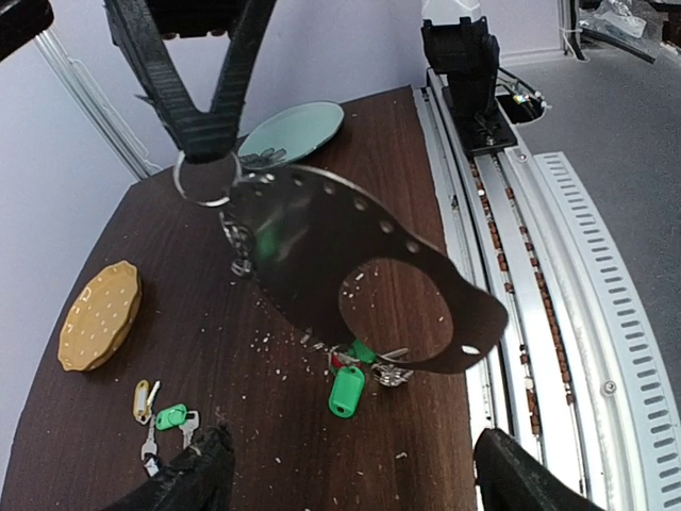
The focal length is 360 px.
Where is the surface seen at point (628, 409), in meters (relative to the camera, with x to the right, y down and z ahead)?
(0.199, 0.103, 0.190)

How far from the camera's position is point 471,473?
211mm

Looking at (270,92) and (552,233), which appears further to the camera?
(270,92)

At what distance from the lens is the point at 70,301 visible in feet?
1.795

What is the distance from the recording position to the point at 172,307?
42.2 centimetres

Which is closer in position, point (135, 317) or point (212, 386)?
point (212, 386)

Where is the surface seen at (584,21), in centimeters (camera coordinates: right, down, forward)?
(49.3, -51.5, 52.3)

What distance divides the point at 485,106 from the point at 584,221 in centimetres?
21.0

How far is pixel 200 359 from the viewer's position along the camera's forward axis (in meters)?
0.353

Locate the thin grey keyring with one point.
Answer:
(177, 180)

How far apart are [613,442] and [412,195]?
0.319 meters

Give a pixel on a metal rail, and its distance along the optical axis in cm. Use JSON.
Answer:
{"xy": [511, 267], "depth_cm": 30.1}

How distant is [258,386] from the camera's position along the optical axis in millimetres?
310

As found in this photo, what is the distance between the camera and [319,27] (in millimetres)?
547

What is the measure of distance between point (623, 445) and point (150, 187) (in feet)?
2.886

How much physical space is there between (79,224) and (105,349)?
40.6 centimetres

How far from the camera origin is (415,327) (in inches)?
11.72

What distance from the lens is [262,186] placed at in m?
0.110

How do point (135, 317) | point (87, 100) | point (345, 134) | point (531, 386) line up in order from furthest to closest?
point (87, 100)
point (345, 134)
point (135, 317)
point (531, 386)
